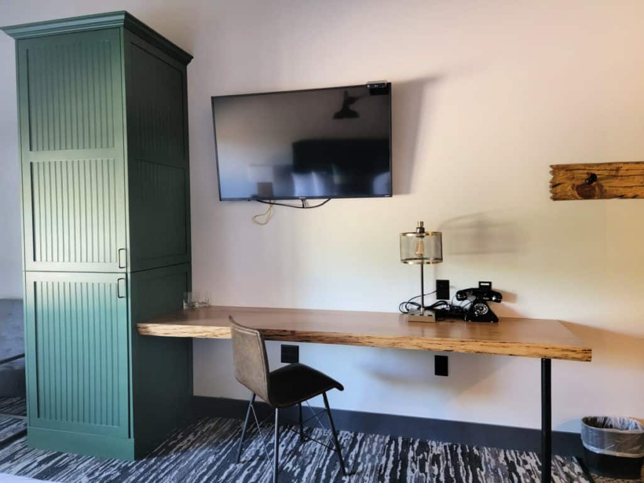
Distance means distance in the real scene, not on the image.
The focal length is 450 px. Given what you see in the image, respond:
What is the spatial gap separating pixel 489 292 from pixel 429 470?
968mm

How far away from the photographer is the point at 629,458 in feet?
7.17

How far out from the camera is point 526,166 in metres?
2.45

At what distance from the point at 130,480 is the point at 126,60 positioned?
83.1 inches

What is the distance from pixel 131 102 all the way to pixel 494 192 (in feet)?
6.59

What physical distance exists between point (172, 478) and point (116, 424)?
1.43 ft

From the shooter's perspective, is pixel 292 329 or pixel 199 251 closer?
pixel 292 329

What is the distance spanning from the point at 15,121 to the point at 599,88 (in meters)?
3.72

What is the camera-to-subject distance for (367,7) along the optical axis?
8.64 feet

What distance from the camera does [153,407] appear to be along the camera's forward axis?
2.56m

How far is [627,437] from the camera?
2.19 meters

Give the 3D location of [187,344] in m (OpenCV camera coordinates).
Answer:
(-0.87, 0.67, 2.94)

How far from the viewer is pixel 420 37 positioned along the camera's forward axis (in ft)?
8.42

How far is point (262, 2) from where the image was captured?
279cm

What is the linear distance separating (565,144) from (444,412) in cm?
161

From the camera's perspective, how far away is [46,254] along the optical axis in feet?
8.16

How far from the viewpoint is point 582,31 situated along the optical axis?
235 centimetres

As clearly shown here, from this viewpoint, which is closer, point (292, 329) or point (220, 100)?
point (292, 329)

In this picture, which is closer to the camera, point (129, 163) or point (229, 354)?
point (129, 163)

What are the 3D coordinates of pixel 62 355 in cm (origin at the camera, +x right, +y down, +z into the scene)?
(-142, 62, 248)

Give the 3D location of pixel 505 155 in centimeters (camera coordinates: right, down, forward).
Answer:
(100, -47, 247)
